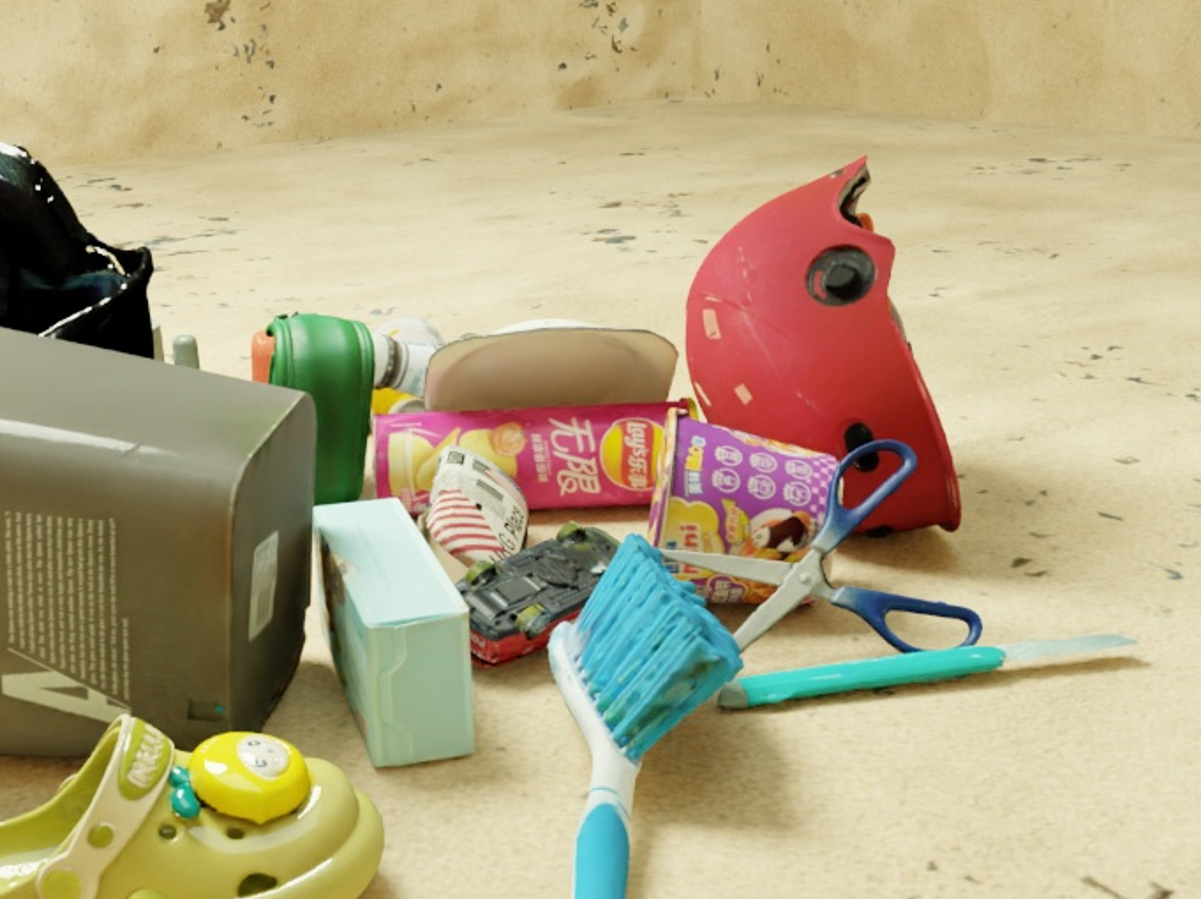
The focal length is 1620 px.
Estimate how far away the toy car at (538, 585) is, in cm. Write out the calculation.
Edges: (468, 614), (618, 545)
Real size across the line of sight ~ 8.8 cm
Size in pixels = sqrt((618 - 468)**2 + (614 - 545)**2) = 165 px
Depth = focal length * real size / size in pixels = 1620 * 8.8 / 165 = 86.4 cm
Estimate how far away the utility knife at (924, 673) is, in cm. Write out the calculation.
Edges: (718, 696), (1131, 638)
Real size across the line of sight ~ 20.8 cm
Size in pixels = sqrt((1131 - 718)**2 + (696 - 638)**2) = 417 px
Depth = focal length * real size / size in pixels = 1620 * 20.8 / 417 = 80.8 cm
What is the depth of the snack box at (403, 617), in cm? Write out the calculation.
Edges: (380, 498), (417, 764)
Real size across the line of sight ~ 13.5 cm
Size in pixels = sqrt((417 - 380)**2 + (764 - 498)**2) = 269 px
Depth = focal length * real size / size in pixels = 1620 * 13.5 / 269 = 81.3 cm
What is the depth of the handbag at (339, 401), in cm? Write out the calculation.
Edges: (321, 314), (321, 504)
Real size across the line of sight ~ 12.8 cm
Size in pixels = 504 - 314 = 190 px
Depth = focal length * real size / size in pixels = 1620 * 12.8 / 190 = 109.1 cm
